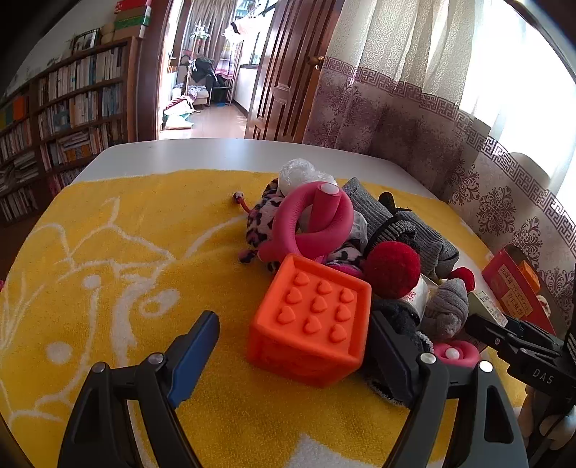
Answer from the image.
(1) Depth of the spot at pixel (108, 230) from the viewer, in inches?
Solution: 6.5 in
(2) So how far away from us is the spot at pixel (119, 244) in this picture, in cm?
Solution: 15.8 cm
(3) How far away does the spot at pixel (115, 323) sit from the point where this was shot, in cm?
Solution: 11.1 cm
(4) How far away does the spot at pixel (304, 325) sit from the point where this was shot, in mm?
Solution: 98 mm
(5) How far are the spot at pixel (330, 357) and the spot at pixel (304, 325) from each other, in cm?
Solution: 1.9 cm
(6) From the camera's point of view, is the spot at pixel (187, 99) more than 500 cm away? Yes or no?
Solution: no
